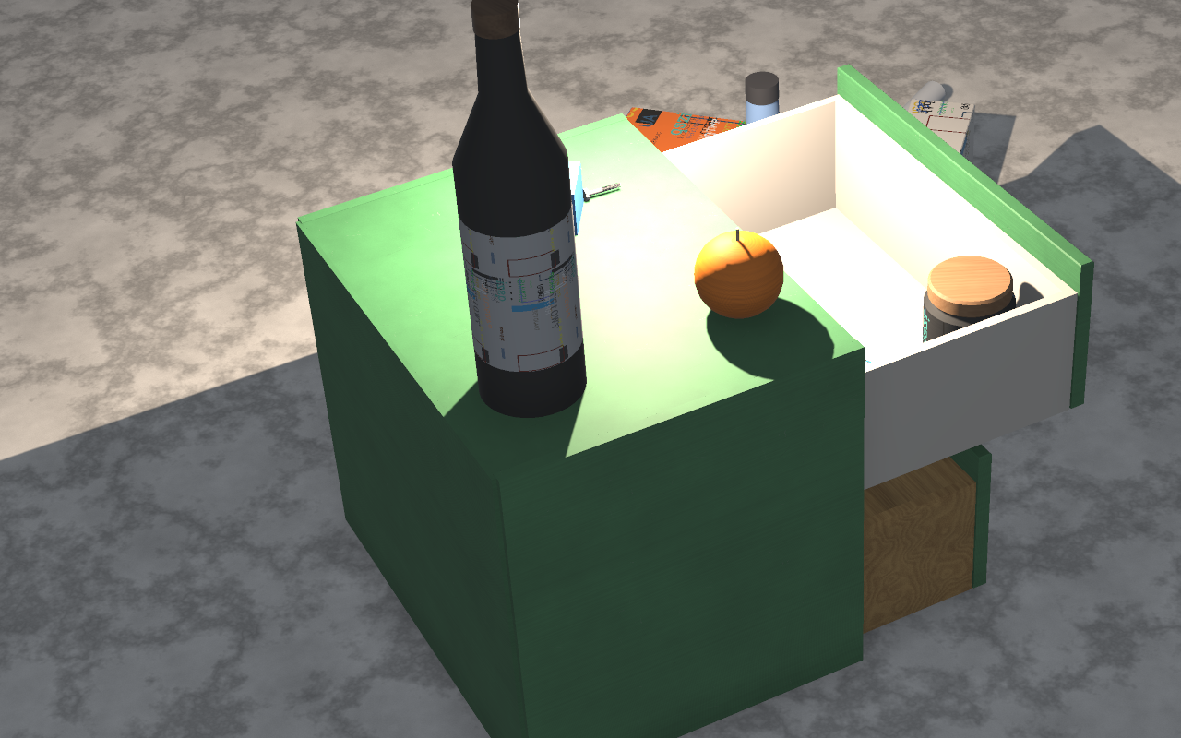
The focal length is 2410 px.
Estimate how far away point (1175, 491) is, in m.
2.013
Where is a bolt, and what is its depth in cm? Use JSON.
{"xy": [599, 190], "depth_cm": 186.6}
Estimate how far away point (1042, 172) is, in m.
2.410
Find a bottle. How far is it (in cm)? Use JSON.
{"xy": [517, 232], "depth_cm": 156.3}
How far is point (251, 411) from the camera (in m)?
2.182
